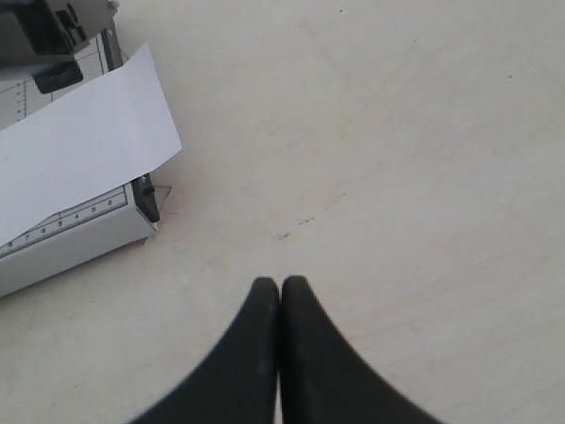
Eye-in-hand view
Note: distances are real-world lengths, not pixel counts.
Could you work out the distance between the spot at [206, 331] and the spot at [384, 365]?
It comes to 94 mm.

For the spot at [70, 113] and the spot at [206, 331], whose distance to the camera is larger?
The more distant is the spot at [70, 113].

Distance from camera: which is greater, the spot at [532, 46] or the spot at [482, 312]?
It's the spot at [532, 46].

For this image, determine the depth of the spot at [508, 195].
269 mm, roughly.

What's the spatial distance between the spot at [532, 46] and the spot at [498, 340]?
About 201 mm.

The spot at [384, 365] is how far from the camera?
Somewhere near 239 mm.

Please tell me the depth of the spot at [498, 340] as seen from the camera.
Its depth is about 234 mm.

